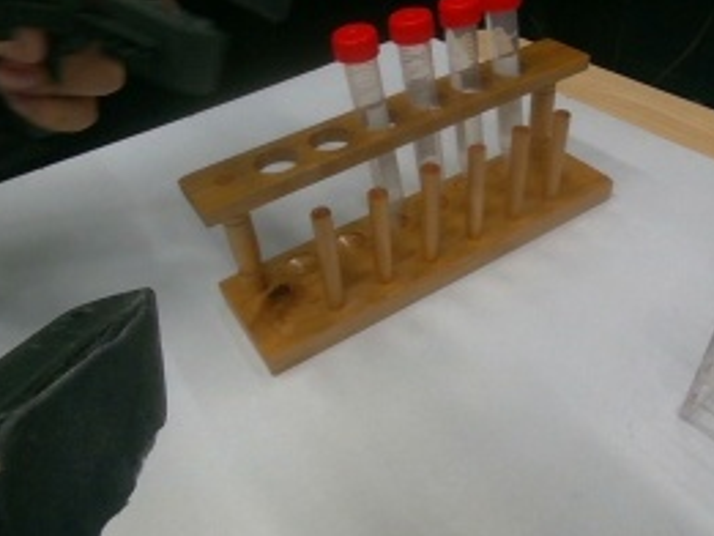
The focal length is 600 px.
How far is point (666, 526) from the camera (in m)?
0.230
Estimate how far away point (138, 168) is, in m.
0.460
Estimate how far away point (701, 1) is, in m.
1.339
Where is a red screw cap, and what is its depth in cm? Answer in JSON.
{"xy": [357, 36], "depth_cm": 27.0}
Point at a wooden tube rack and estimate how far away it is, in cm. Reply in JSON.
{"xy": [307, 296], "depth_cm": 31.7}
